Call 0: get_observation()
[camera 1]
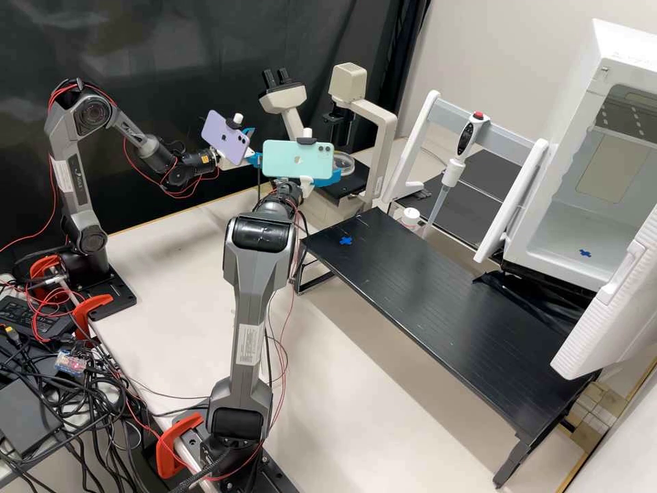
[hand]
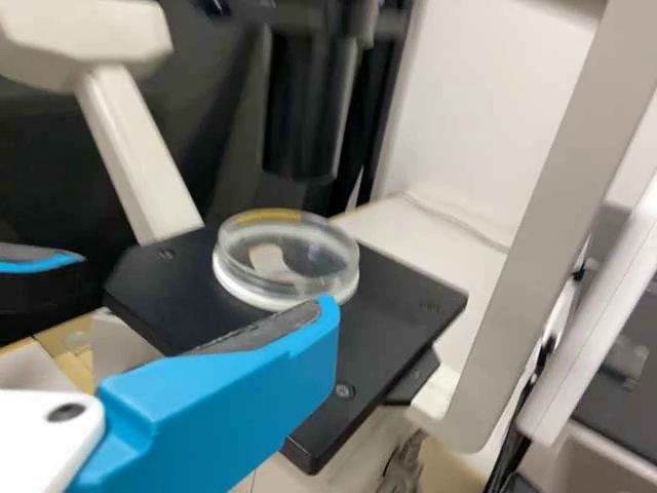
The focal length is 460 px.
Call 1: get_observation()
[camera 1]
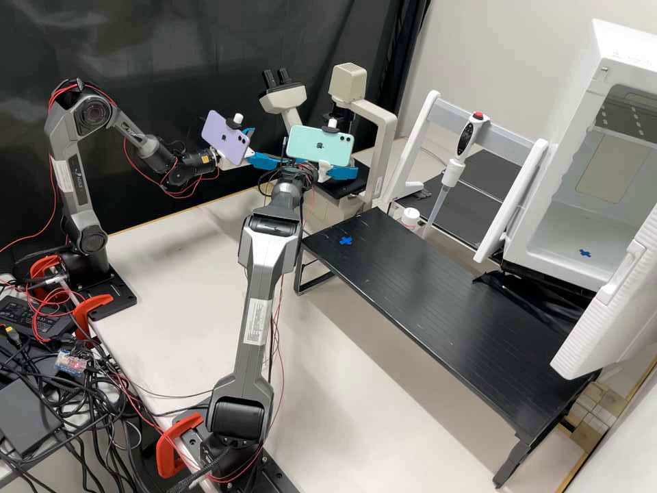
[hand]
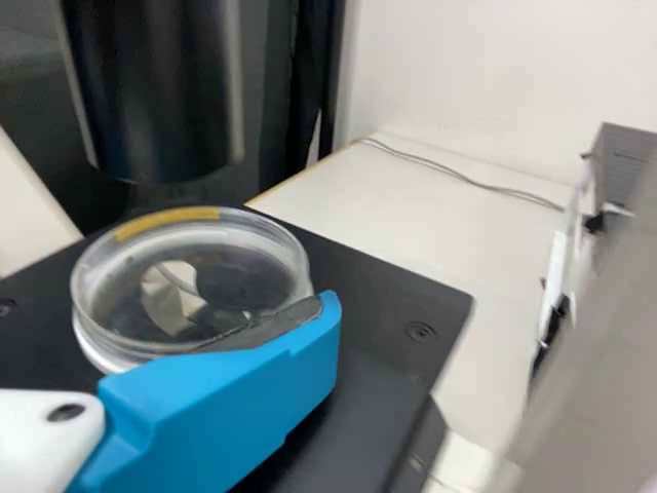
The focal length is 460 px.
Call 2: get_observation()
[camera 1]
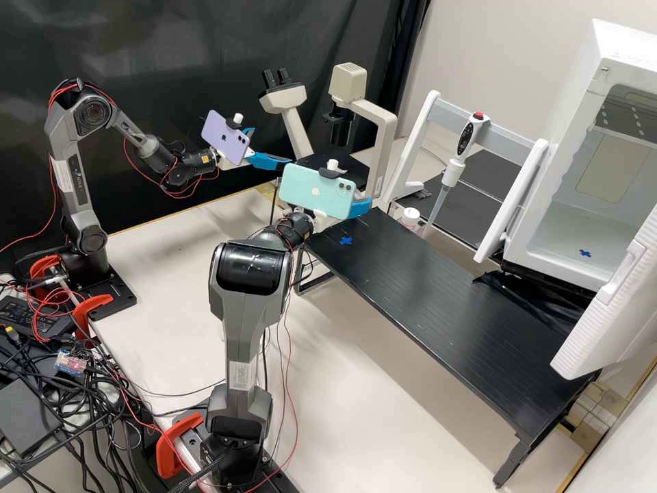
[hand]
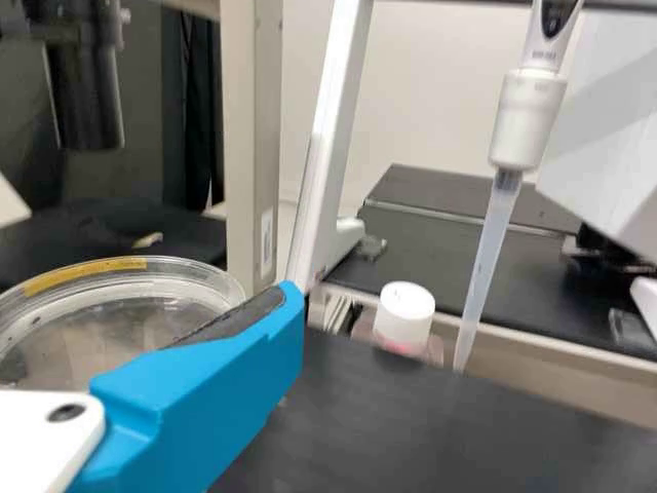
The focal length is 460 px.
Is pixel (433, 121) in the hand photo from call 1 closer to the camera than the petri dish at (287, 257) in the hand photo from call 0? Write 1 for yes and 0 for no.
0
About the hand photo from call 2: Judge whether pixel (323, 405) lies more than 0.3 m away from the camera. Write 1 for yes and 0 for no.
0
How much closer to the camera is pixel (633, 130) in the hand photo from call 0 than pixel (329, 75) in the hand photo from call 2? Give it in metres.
0.188 m
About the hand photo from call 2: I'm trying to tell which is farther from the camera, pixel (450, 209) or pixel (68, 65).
pixel (450, 209)
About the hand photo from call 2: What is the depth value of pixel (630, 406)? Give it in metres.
0.308 m
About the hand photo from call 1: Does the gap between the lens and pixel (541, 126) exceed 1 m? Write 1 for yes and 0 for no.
0
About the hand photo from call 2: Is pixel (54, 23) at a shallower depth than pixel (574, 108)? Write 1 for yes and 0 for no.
1
